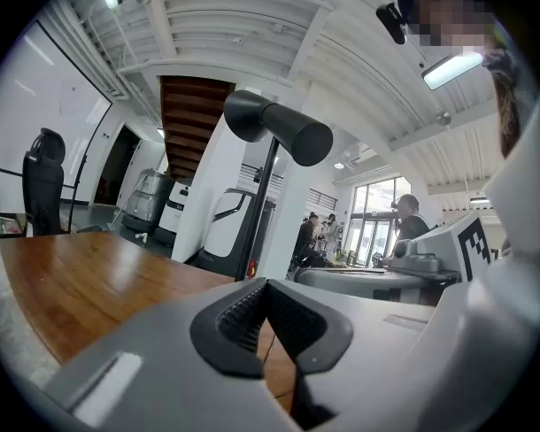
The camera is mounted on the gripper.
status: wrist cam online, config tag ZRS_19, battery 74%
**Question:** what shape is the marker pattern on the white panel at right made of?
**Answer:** It's made of black and white squares.

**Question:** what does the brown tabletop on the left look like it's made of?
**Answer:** It looks like wood with a glossy finish.

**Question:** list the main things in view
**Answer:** gripper jaws, table, lamp-like fixture, chair, people, windows

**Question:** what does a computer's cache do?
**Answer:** It keeps recently or often used data close by so it can be fetched faster.

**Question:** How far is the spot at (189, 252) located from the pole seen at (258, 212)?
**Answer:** That's roughly 160 cm.

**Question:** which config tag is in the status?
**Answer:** ZRS_19

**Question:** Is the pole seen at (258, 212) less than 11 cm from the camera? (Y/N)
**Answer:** N

